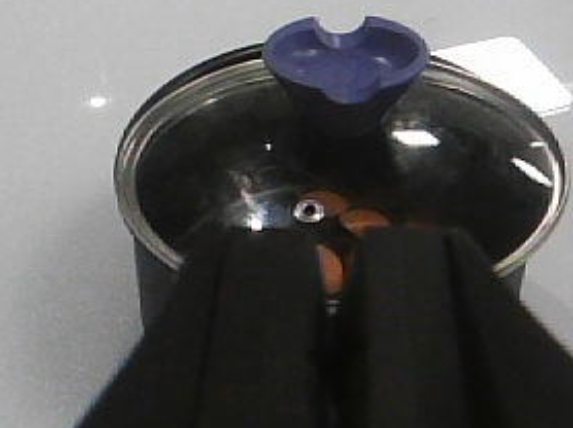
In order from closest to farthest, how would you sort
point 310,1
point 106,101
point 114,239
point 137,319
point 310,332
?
point 310,332
point 137,319
point 114,239
point 106,101
point 310,1

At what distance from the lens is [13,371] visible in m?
0.432

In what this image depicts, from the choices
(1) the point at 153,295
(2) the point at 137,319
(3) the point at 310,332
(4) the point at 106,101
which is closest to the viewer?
(3) the point at 310,332

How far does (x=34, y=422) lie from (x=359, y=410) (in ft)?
1.138

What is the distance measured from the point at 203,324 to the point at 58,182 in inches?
17.11

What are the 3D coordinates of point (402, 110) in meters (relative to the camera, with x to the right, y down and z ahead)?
(0.047, -0.042, 0.410)

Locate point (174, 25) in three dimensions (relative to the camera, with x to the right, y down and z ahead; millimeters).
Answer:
(-71, -117, 627)

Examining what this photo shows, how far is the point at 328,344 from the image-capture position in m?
0.101

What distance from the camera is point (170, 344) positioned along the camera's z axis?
0.299 ft

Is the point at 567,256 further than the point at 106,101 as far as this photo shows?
No

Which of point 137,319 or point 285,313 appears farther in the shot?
point 137,319

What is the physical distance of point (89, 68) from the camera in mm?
590

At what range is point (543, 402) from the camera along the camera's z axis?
79 mm

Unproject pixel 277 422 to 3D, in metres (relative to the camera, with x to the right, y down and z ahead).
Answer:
(-0.001, 0.016, 0.084)

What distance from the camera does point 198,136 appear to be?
40.7 centimetres

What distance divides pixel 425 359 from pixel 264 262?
0.021 metres

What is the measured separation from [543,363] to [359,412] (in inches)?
0.62

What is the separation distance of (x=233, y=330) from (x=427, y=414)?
0.019 m

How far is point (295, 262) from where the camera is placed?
0.105 metres

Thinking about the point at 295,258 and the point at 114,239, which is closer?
the point at 295,258

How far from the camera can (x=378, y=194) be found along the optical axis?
1.238ft

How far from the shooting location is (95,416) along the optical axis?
0.081 meters

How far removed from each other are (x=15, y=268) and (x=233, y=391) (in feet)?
1.320
